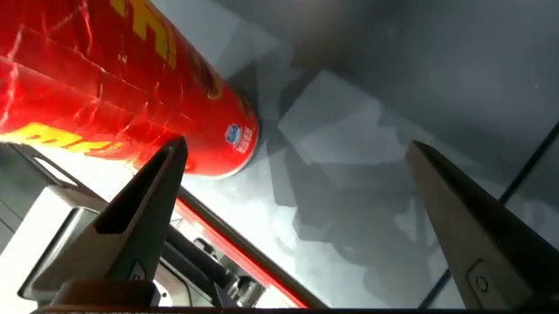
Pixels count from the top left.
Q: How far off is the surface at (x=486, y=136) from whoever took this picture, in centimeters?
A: 20.2 centimeters
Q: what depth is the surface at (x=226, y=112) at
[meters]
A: 0.166 meters
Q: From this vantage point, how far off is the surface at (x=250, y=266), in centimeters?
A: 21.1 centimeters
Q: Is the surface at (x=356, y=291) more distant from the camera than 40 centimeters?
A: no
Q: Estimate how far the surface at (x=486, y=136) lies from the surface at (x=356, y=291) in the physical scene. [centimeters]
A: 14.5 centimeters
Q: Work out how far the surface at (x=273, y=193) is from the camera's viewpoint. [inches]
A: 8.6 inches
